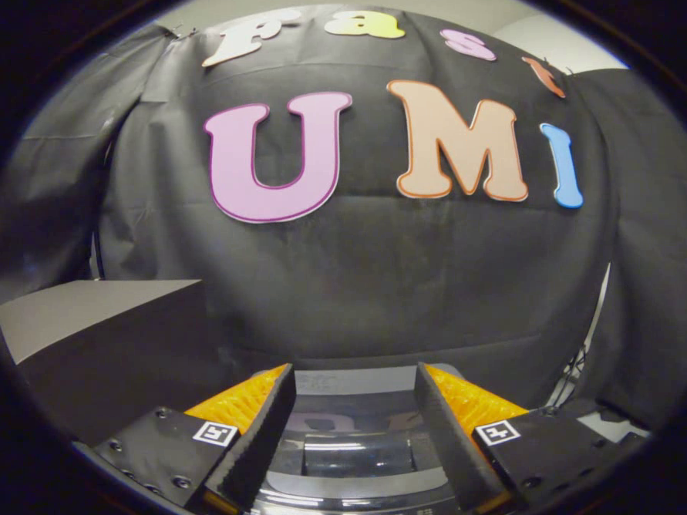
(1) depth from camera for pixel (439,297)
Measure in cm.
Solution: 47.8 centimetres
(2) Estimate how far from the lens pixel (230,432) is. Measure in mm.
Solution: 61 millimetres
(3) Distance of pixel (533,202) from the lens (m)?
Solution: 0.451 metres
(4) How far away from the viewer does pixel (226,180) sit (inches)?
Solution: 17.3 inches
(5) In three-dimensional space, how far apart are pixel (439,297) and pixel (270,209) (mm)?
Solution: 382 millimetres
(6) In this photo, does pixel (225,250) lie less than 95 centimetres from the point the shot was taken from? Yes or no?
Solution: Yes
